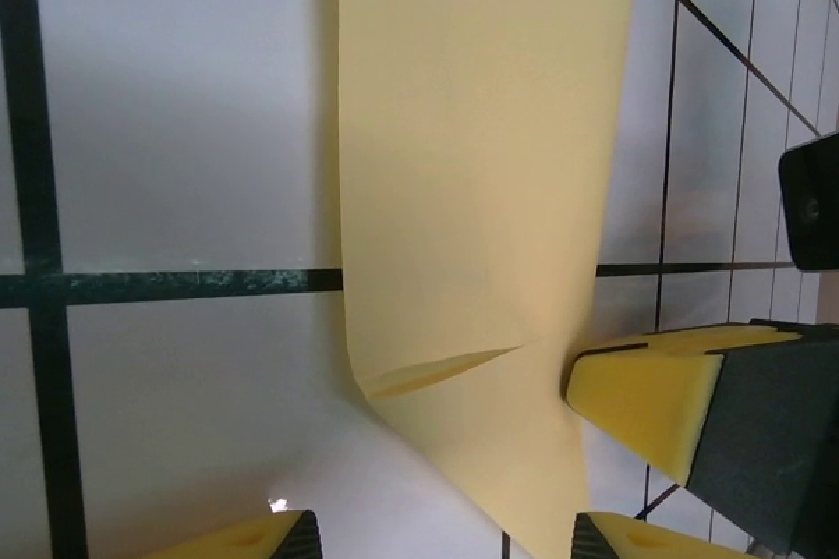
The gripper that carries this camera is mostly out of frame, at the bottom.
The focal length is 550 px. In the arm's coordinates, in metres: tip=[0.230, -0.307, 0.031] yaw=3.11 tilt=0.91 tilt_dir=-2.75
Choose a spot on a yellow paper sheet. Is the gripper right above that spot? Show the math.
Yellow paper sheet: pixel (478, 102)
Where the gripper would land: (355, 498)
Error right in the image ~ 0.034 m
Error up in the image ~ 0.081 m
Image right, in the arm's axes = (cos(yaw), sin(yaw)) = (cos(3.11), sin(3.11)) = (-1.000, 0.032)
Image up, in the arm's axes = (-sin(yaw), cos(yaw)) = (-0.032, -1.000)
Move = error right * image right + error up * image up = 0.034 * (-1.000, 0.032) + 0.081 * (-0.032, -1.000) = (-0.037, -0.080) m
New position = tip + move = (0.230, -0.307) + (-0.037, -0.080) = (0.193, -0.387) m
Distance to move = sqrt((-0.037)**2 + (-0.080)**2) = 0.088 m
Lined up (within 0.02 m)? 0.088 >= 0.02, so no
